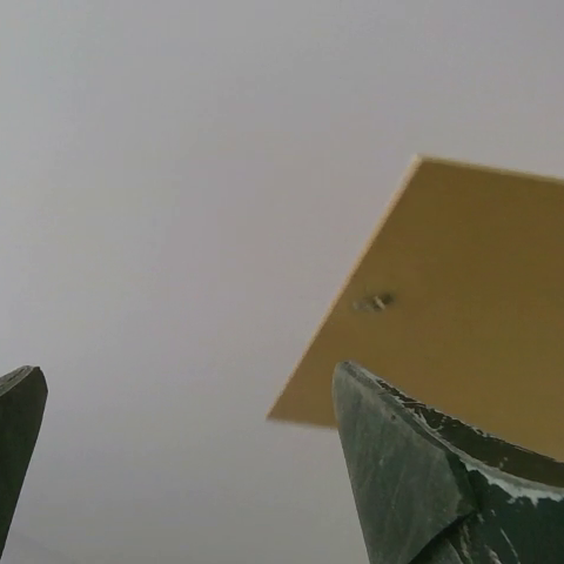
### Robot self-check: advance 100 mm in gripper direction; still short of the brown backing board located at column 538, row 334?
No.

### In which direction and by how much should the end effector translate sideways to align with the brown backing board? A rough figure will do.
Right: 177 mm.

